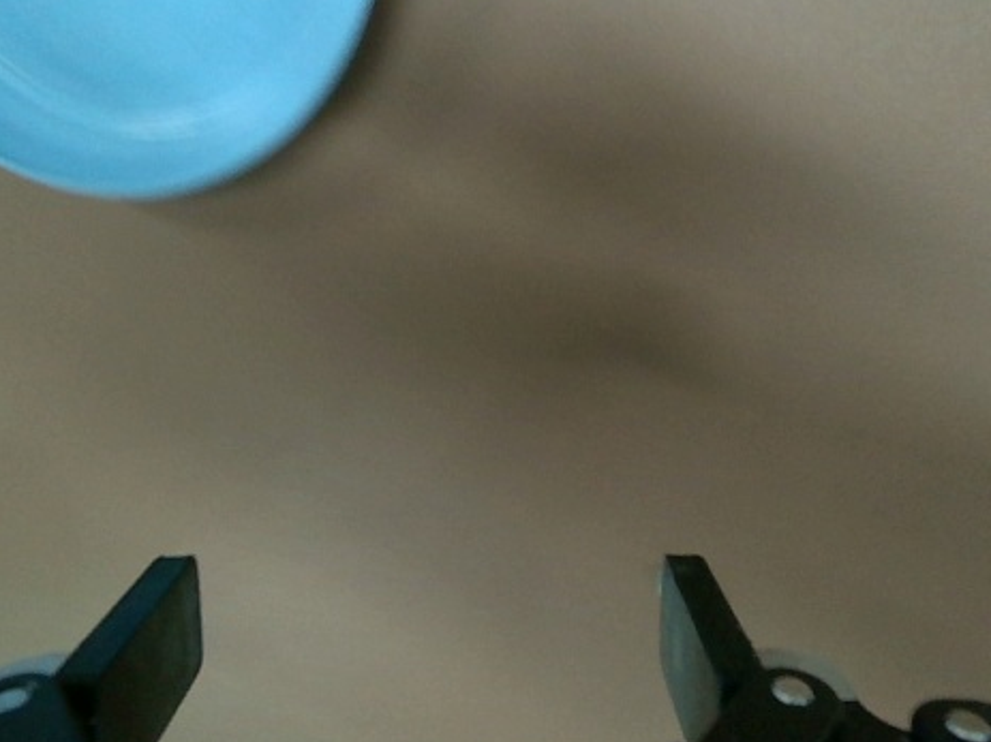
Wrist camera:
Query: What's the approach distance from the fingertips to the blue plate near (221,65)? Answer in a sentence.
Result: The blue plate near (221,65) lies ahead of the gripper tips, along the gripper axis, by 11.5 cm.
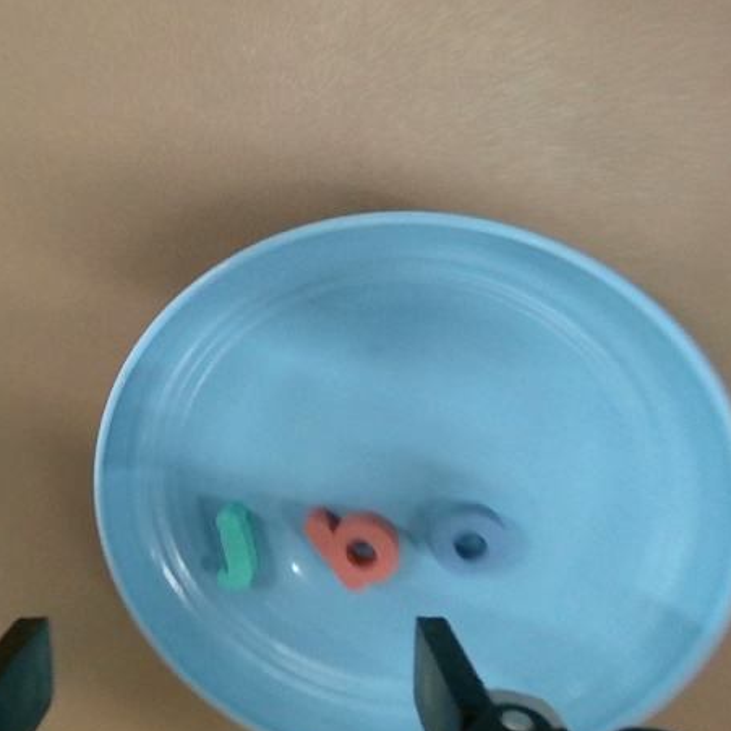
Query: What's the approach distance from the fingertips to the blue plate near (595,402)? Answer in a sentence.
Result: The blue plate near (595,402) lies ahead of the gripper tips, along the gripper axis, by 2.8 cm.
